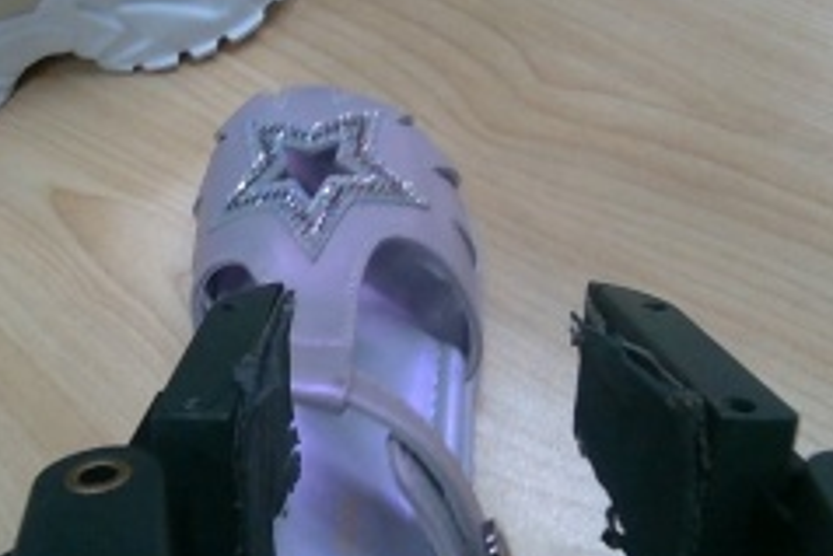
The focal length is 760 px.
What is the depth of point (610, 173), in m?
0.220
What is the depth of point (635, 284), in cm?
20.2
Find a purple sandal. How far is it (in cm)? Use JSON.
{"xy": [330, 218], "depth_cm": 16.3}
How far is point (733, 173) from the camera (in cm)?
21.5
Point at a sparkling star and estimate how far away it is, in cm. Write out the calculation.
Pixel: (316, 173)
Edge pixels: (241, 212), (374, 148)
Span in pixels = sqrt((374 - 241)**2 + (212 - 148)**2) = 148 px
True span ~ 3.4 cm
Distance = focal length * true span / span in pixels = 760 * 3.4 / 148 = 17.5 cm
